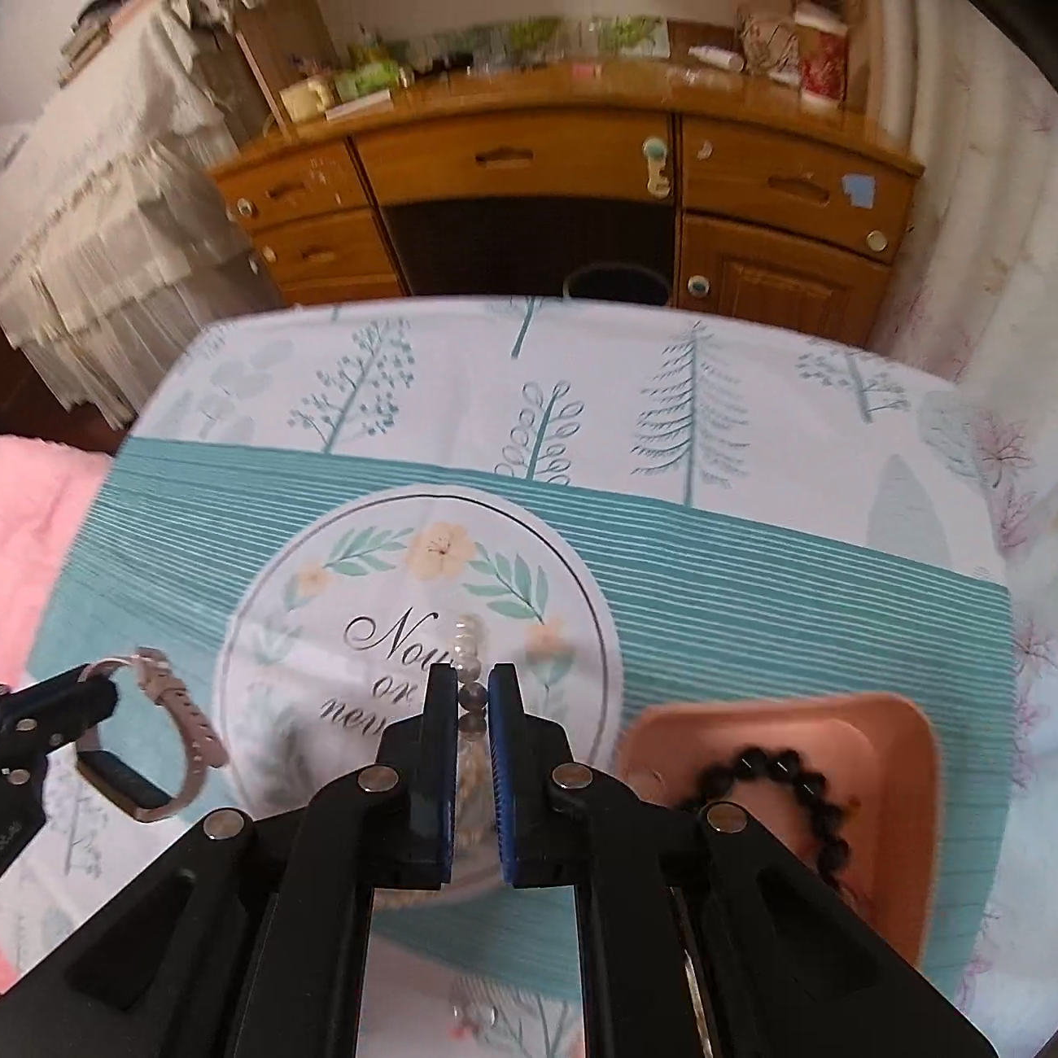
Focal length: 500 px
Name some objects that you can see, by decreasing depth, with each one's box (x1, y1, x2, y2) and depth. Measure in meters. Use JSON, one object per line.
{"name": "brown wooden door", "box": [677, 216, 889, 346], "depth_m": 0.569}
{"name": "black bead bracelet", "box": [675, 746, 850, 891], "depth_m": 0.148}

